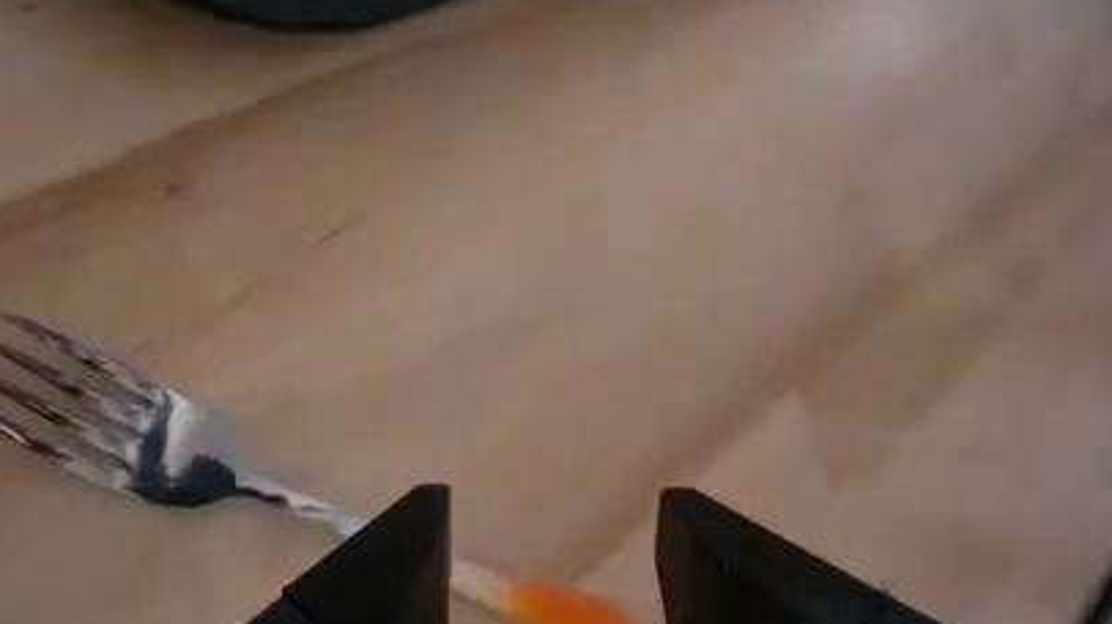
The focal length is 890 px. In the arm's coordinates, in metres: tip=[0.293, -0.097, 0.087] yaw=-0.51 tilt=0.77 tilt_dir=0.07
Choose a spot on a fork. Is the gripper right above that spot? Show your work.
Fork: pixel (149, 447)
Spot straight below the gripper: (243, 488)
Offset right in the picture: about -0.020 m
Offset up in the picture: about 0.008 m
Picture right, in the arm's axes = (cos(yaw), sin(yaw)) = (cos(-0.51), sin(-0.51)) = (0.873, -0.488)
Picture up, in the arm's axes = (-sin(yaw), cos(yaw)) = (0.488, 0.873)
Move = offset right * picture right + offset up * picture up = -0.020 * (0.873, -0.488) + 0.008 * (0.488, 0.873) = (-0.014, 0.017) m
Target = tip + move = (0.293, -0.097) + (-0.014, 0.017) = (0.279, -0.080) m
Distance to move = sqrt((-0.014)^2 + 0.017^2) = 0.022 m
Lined up (within 0.02 m)? 0.022 >= 0.02, so no
